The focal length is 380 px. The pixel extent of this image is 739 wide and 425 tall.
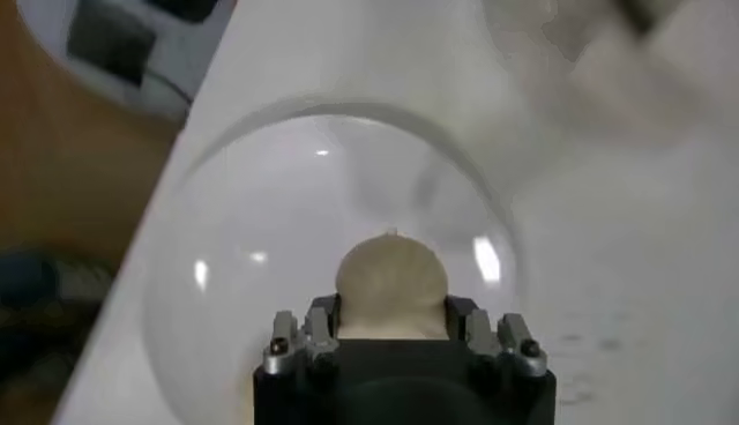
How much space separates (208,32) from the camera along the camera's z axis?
799 mm

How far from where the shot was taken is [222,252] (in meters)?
0.347

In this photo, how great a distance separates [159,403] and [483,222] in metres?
0.352

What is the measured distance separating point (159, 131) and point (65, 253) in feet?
1.408

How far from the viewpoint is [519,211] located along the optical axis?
0.369 meters

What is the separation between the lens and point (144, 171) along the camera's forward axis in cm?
103.8

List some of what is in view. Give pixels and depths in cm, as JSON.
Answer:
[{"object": "plate", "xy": [267, 208], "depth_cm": 34.7}]

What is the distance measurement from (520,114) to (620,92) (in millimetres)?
106

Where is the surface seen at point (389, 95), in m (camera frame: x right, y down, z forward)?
(0.015, -0.110, 0.350)

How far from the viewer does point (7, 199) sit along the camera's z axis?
102.1cm

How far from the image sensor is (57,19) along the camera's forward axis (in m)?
0.785

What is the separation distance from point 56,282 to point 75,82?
0.531m

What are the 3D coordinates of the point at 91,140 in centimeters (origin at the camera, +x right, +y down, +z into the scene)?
(-77.2, -20.2, 102.5)

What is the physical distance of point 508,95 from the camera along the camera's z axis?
359 mm

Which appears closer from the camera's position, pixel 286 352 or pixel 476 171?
pixel 286 352

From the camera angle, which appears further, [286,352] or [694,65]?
[694,65]

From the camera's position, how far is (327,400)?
127 millimetres

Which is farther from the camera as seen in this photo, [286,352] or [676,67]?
[676,67]
